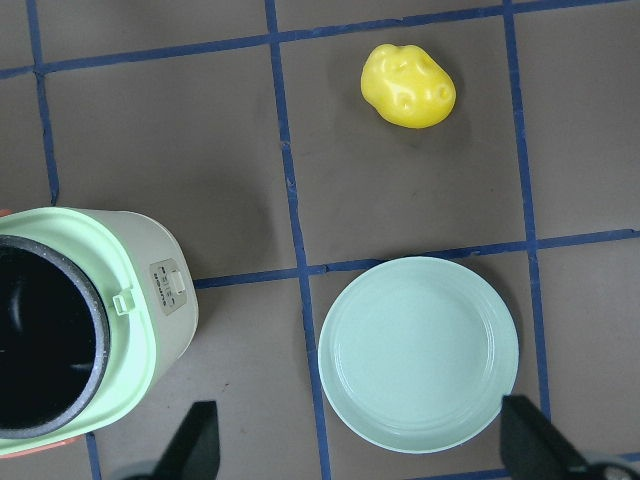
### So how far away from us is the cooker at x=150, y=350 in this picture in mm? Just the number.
324

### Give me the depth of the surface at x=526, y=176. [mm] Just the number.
479

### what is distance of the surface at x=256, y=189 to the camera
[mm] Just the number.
482

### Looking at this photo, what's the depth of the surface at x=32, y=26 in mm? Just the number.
474

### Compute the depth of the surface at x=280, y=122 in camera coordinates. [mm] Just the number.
478

